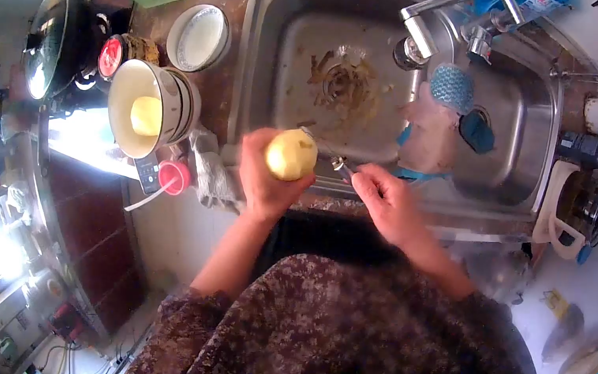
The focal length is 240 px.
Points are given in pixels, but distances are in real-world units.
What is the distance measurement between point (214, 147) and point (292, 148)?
0.202 m

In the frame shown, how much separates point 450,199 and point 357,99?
32.5 centimetres

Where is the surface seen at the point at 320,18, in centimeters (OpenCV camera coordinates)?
(4.9, -39.3, 46.9)

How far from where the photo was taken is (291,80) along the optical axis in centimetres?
54.7

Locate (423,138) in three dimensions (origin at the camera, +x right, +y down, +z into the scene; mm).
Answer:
(250, -92, 433)

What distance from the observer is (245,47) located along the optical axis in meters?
0.377

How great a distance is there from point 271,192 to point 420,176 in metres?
0.296

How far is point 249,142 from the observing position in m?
0.279

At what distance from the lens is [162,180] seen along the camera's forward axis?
17.72 inches

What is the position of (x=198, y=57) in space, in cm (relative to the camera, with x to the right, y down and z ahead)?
(-17.4, -21.5, 34.5)

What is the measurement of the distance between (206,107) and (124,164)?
0.293 meters

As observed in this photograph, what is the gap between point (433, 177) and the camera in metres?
0.414

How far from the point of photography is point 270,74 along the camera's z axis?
530 mm

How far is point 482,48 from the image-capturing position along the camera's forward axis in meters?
0.261

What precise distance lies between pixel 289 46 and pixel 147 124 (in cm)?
37.2

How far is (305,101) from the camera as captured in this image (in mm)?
573

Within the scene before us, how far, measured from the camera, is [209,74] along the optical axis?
40.2 cm

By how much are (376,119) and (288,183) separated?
1.202 ft
